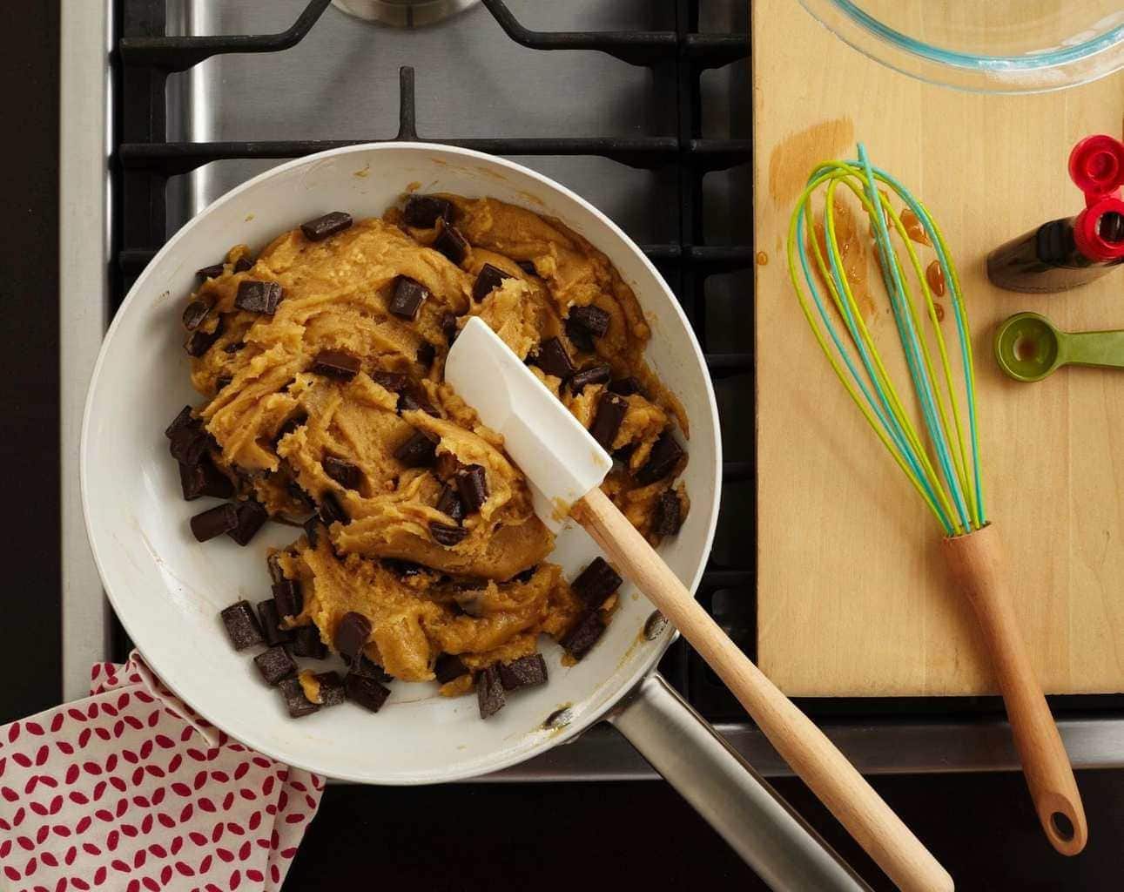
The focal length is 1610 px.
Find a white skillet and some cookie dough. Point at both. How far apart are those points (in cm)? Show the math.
White skillet: at (221, 571), depth ≈ 65.7 cm
Cookie dough: at (410, 402), depth ≈ 62.9 cm
Gap in the image plane ≈ 10.5 cm
Depth gap = 65.7 - 62.9 = 2.8 cm
Distance = √(gap in the image plane² + depth gap²) = √(10.5² + 2.8²) = 10.9 cm
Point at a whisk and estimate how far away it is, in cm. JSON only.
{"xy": [934, 442], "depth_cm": 64.8}
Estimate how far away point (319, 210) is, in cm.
64.2
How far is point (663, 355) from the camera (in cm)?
63.9
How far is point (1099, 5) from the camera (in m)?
0.53
